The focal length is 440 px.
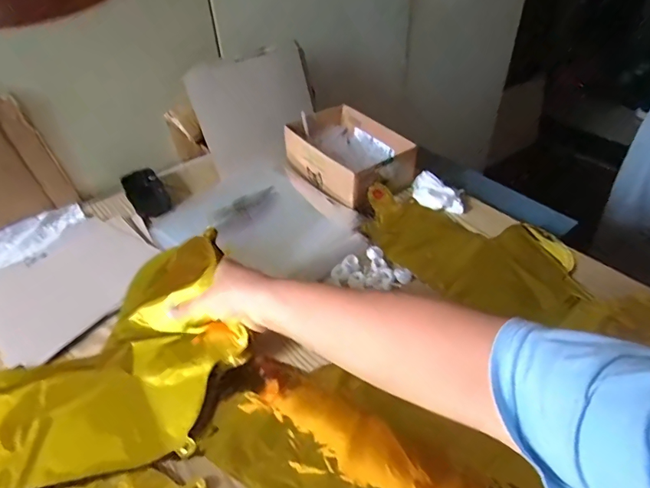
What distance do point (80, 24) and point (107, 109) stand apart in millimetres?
118

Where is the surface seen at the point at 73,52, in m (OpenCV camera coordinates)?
(-0.352, -0.267, 0.611)

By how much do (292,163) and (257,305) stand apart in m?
0.385

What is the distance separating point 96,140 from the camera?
67.9cm

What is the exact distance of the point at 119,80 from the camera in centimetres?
66.2

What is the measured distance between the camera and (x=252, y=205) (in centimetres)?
62.9

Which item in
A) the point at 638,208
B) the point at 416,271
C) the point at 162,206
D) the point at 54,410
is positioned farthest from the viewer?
the point at 638,208

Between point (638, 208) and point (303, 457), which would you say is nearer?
point (303, 457)

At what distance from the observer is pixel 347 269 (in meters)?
0.541

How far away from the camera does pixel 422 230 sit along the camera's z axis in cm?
61.1

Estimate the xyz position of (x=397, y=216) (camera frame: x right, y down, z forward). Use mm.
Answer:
(102, -38, 617)

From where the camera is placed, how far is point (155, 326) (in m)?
0.471

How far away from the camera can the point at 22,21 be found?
557 millimetres

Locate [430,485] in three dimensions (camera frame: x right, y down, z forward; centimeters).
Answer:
(8.8, 20.2, 36.6)

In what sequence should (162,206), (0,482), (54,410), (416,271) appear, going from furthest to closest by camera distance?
(162,206), (416,271), (54,410), (0,482)

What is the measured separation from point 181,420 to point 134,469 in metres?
0.052

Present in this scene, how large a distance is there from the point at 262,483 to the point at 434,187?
45.6 cm

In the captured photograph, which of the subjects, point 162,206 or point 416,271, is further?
point 162,206

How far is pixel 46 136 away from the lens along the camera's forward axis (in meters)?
0.624

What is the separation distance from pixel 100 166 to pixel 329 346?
53.6 centimetres

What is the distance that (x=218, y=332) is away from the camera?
44.6 cm

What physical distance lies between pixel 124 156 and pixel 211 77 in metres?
0.207

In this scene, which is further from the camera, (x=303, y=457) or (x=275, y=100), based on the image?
(x=275, y=100)
